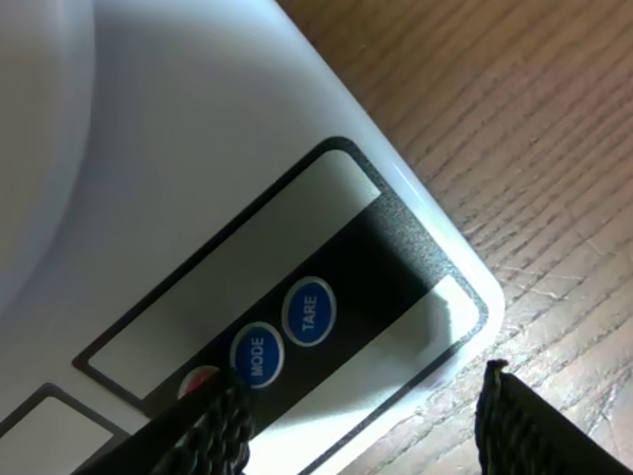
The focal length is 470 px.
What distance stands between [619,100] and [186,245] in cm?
10.8

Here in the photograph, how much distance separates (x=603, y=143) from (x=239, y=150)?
0.09 meters

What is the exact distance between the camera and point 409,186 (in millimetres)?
92

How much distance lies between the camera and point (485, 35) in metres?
0.10

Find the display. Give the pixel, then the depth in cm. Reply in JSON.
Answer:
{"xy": [229, 269], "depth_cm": 9.2}

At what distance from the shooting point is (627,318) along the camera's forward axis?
0.12 meters

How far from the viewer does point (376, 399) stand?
10.6cm

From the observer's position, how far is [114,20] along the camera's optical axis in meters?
0.08

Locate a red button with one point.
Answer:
(196,383)

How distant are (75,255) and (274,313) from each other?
0.122 ft

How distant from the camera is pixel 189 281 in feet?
0.30

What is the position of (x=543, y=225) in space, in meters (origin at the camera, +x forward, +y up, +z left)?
(0.115, 0.003, -0.059)

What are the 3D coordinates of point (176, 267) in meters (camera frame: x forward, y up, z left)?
(0.091, -0.006, 0.026)

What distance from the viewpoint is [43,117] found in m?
0.07

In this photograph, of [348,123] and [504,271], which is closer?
[348,123]

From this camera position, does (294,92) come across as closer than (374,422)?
Yes

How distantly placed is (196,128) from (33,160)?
0.081 feet

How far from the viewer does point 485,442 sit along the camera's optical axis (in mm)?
94
